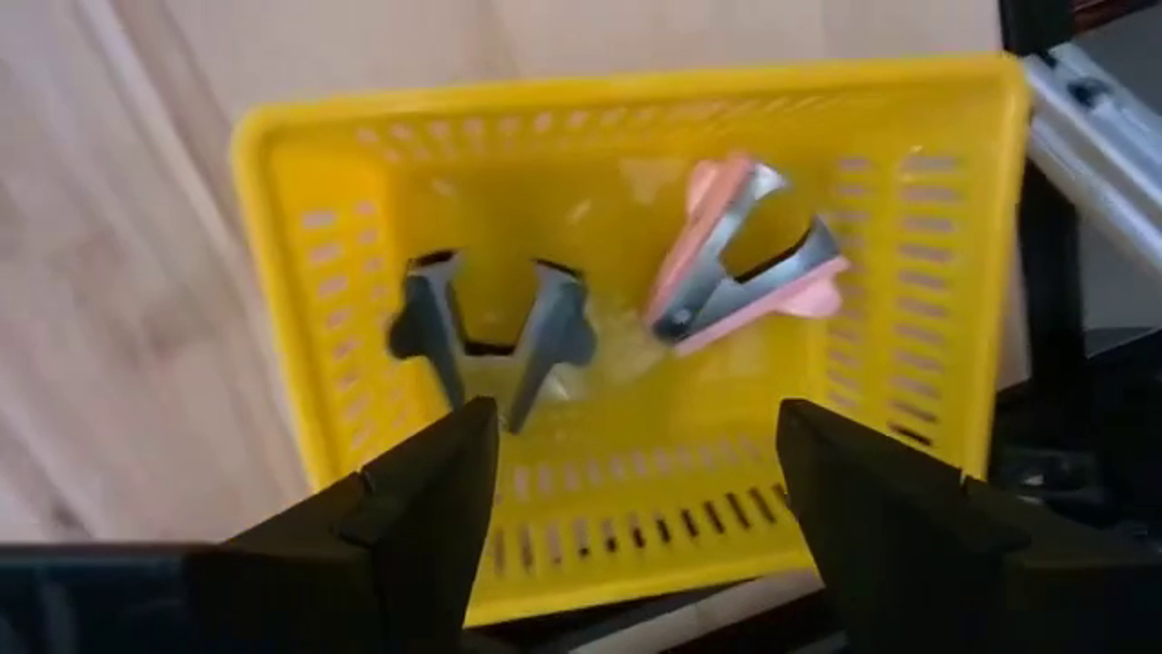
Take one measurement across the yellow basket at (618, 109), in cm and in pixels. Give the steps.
True span ≈ 16.0 cm
Edges: (282, 372), (1005, 309)
Span in pixels = √((1005 − 282)² + (372 − 309)²) = 726 px
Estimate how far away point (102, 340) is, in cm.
16.2
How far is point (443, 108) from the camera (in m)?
0.10
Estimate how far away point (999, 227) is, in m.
0.13
